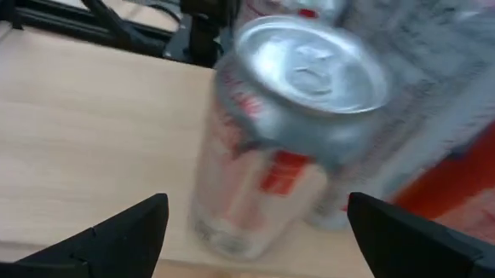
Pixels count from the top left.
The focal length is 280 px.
1. Sideways, where's the silver can seen at <329, 12> compared to the fingertips, in mm?
Right by 45 millimetres.
2. Vertically, in the gripper's view, how far is the silver can seen at <329, 12> from the jaws' center line, in mm?
Up by 78 millimetres.
3. Is the silver can seen at <329, 12> beyond where the jaws end up after a 40 millimetres advance along their pointing direction?
Yes.
